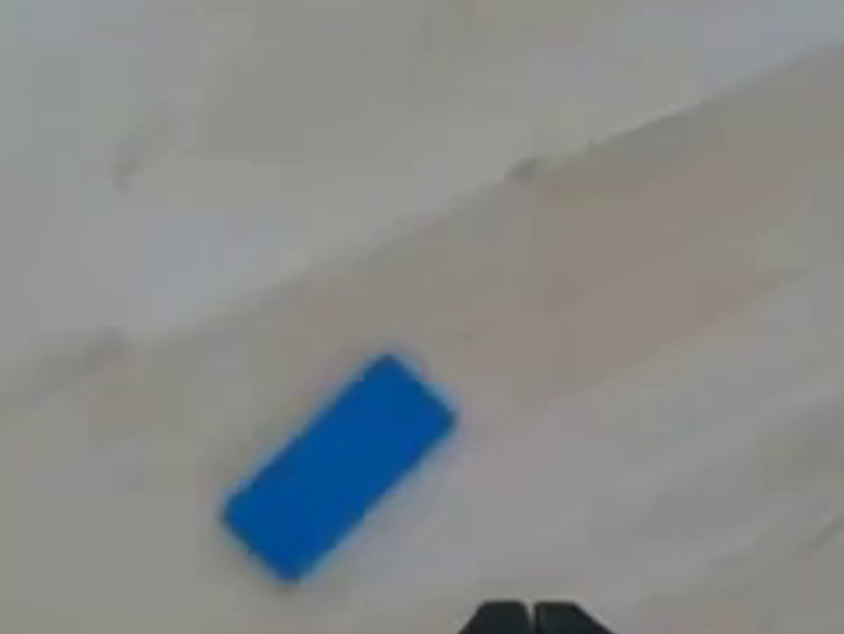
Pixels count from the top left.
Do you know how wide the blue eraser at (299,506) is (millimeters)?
20 millimeters.
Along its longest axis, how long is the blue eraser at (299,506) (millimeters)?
48 millimeters.
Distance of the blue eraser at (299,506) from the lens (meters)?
0.224 meters.
